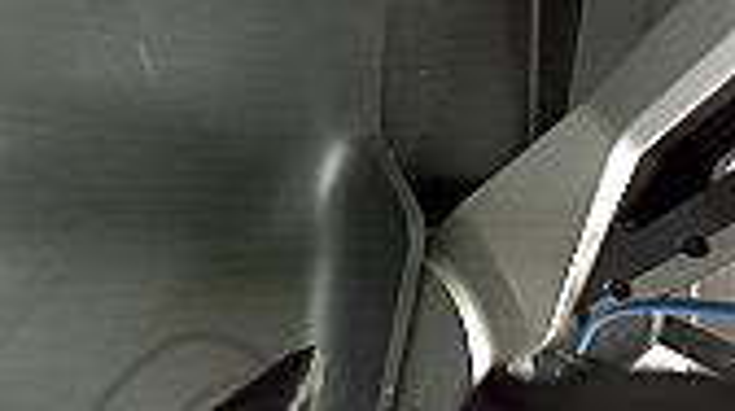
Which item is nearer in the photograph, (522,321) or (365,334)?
(522,321)

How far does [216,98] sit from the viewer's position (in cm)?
17.4

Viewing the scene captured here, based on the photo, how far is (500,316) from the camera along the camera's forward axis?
18.1cm

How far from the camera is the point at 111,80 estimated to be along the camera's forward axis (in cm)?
15.2

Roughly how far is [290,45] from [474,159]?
0.589 feet

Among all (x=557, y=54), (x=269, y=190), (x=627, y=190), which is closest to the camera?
(x=627, y=190)

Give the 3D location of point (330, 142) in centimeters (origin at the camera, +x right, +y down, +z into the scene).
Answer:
(-1.7, -3.9, 20.6)

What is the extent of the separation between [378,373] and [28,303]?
0.534 ft

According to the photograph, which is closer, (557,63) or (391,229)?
(391,229)

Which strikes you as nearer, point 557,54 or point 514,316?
point 514,316

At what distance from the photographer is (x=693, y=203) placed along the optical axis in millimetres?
145

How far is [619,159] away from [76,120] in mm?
211

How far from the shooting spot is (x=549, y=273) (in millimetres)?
167

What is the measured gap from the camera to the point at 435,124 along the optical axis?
11.18 inches

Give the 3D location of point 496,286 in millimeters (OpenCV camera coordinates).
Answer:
(63, 33, 184)

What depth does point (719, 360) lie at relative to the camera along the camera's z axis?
2.357ft

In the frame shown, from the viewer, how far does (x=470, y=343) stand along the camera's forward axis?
18.5 cm

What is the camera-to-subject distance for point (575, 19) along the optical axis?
0.313 meters

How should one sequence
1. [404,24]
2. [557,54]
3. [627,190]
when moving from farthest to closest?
[557,54] > [404,24] > [627,190]

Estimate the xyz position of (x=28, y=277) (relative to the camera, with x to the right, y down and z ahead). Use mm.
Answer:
(-128, 24, 149)

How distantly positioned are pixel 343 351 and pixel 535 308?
0.109 m

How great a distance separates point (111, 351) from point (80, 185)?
0.239ft
